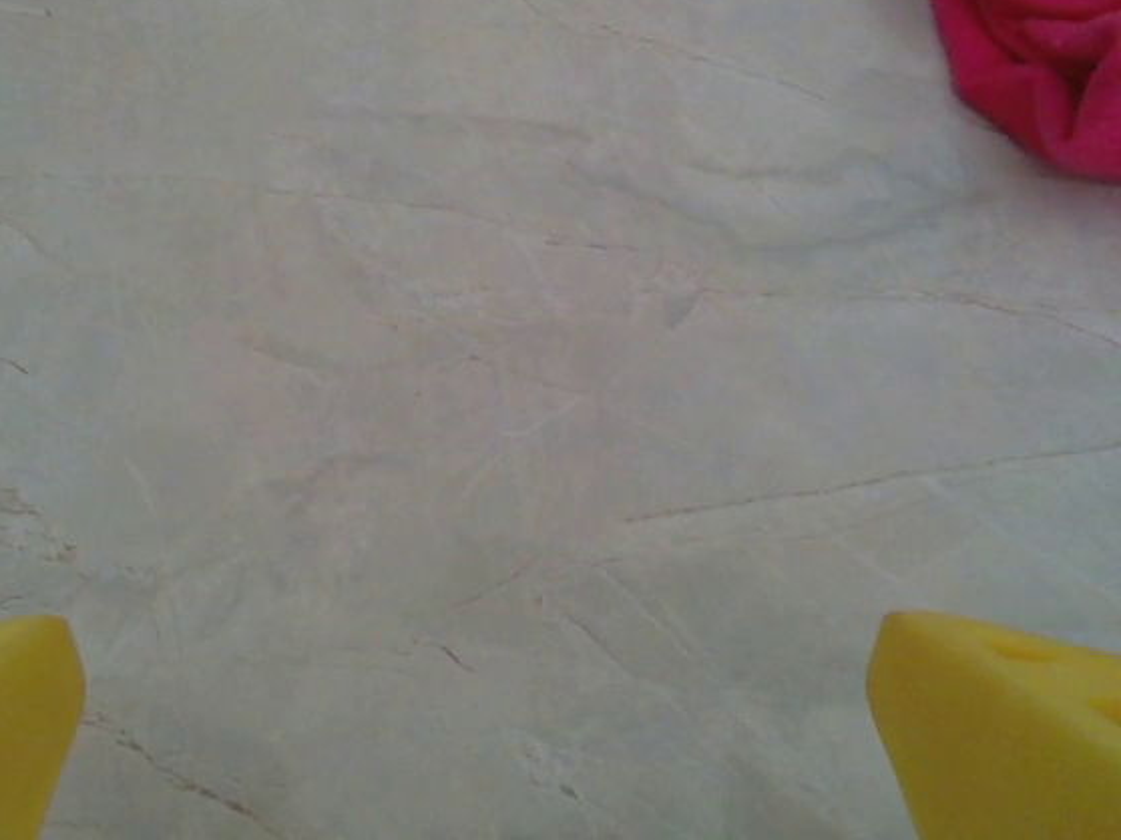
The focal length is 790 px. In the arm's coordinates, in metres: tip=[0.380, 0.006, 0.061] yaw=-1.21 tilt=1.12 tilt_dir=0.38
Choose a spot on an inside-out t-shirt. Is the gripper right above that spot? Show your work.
Inside-out t-shirt: pixel (1035, 17)
Spot straight below the gripper: (480, 742)
Offset right in the image ≈ 0.145 m
Offset up in the image ≈ 0.163 m
Image right, in the arm's axes = (cos(yaw), sin(yaw)) = (cos(-1.21), sin(-1.21)) = (0.353, -0.936)
Image up, in the arm's axes = (-sin(yaw), cos(yaw)) = (0.936, 0.353)
Move = offset right × image right + offset up × image up = 0.145 × (0.353, -0.936) + 0.163 × (0.936, 0.353) = (0.204, -0.078) m
Target = tip + move = (0.380, 0.006) + (0.204, -0.078) = (0.584, -0.072) m
Distance to move = √(0.204² + (-0.078)²) = 0.218 m
Lined up (within 0.02 m)? 0.218 ≥ 0.02, so no
